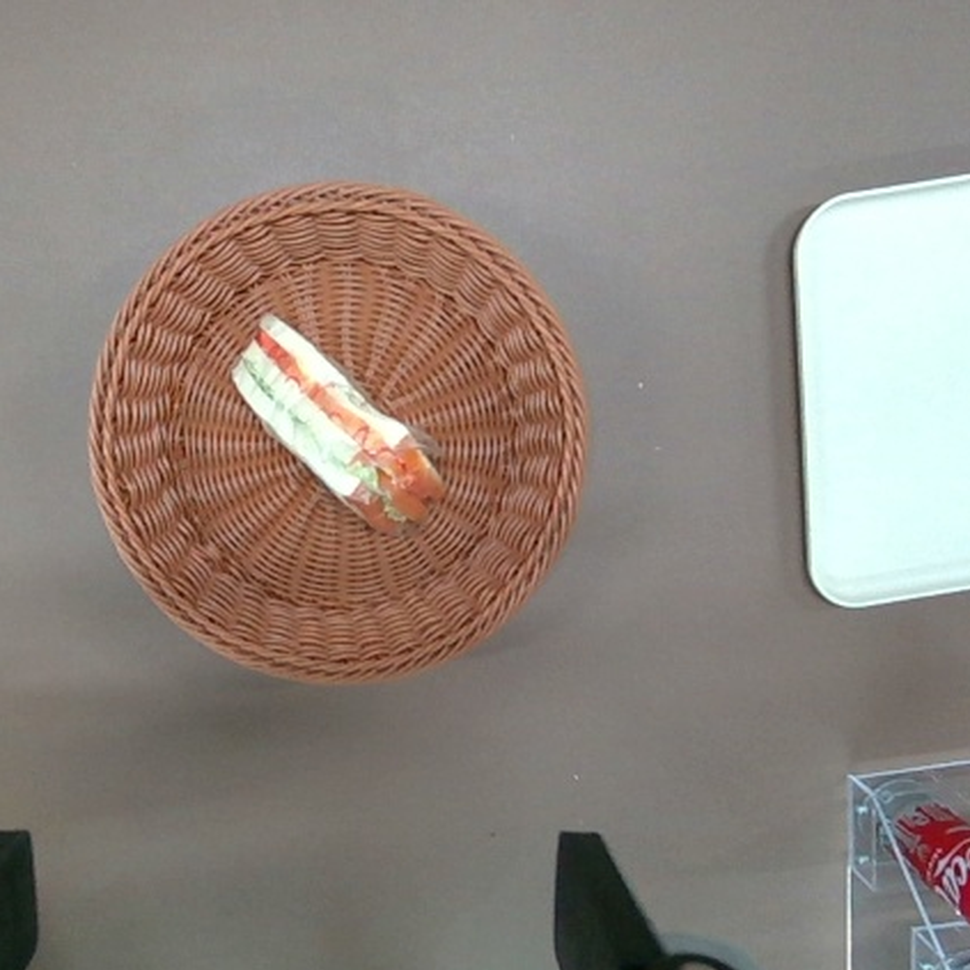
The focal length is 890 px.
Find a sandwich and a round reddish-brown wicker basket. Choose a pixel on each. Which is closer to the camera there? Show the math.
Sandwich: pixel (333, 423), depth ≈ 47.0 cm
Round reddish-brown wicker basket: pixel (157, 528), depth ≈ 55.5 cm
Compare the depths: 47.0 < 55.5
Answer: sandwich
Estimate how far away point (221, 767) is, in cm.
63.0
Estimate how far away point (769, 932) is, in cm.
66.6
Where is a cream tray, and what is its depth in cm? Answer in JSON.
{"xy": [948, 379], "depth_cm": 57.4}
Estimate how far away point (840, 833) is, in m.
0.65
